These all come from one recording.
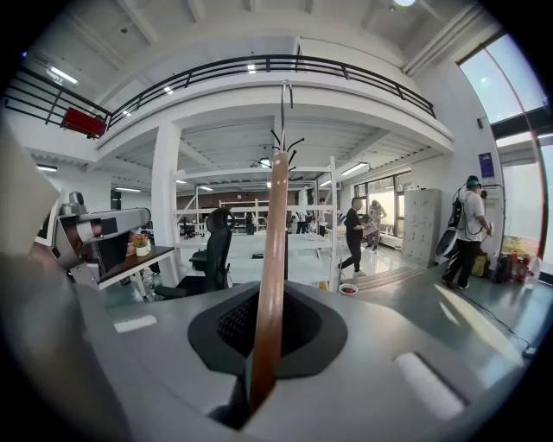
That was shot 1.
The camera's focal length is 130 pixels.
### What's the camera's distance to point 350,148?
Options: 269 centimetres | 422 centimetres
269 centimetres

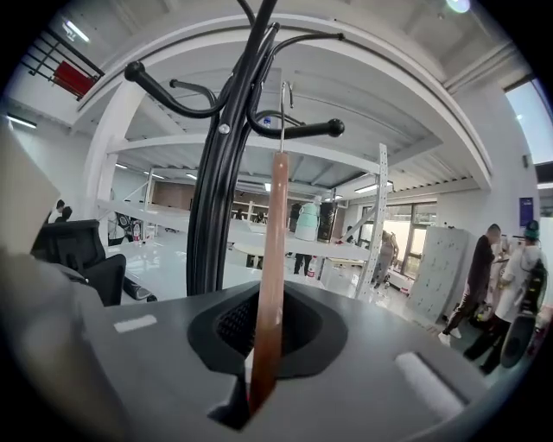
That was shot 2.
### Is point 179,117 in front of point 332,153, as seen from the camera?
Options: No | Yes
No

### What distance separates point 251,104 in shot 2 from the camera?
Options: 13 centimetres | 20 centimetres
13 centimetres

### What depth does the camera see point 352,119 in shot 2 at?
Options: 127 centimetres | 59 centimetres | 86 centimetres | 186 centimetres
127 centimetres

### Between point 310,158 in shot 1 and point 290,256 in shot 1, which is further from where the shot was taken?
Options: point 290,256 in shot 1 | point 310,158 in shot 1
point 310,158 in shot 1

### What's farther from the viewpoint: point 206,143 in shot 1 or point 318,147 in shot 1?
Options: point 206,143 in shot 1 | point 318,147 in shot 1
point 318,147 in shot 1

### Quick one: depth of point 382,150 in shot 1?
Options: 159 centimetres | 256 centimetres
256 centimetres

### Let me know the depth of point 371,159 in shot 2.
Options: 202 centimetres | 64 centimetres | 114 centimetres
202 centimetres

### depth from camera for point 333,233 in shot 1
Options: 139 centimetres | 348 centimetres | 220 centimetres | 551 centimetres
139 centimetres

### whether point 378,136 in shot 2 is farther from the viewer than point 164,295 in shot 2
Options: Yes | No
Yes

